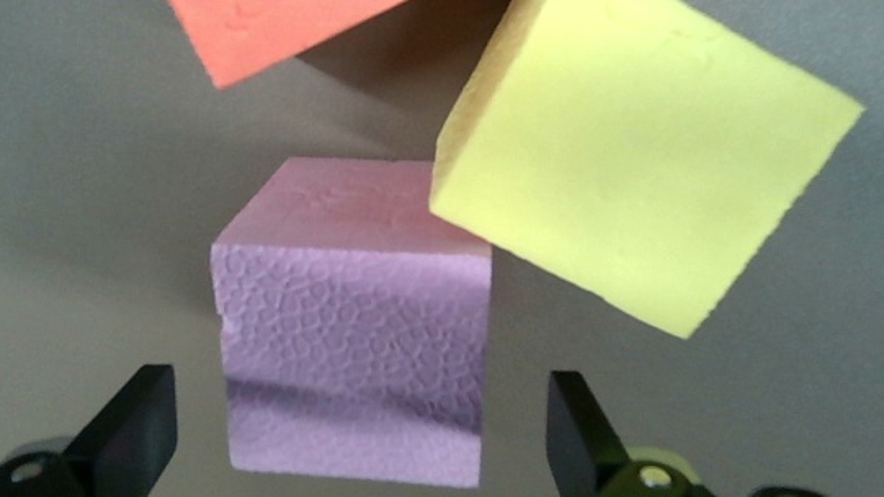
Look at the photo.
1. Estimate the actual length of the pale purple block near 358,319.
Roughly 8.3 centimetres.
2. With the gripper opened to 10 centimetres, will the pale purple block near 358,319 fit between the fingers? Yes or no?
Yes.
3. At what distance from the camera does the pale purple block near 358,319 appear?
Roughly 13.6 centimetres.
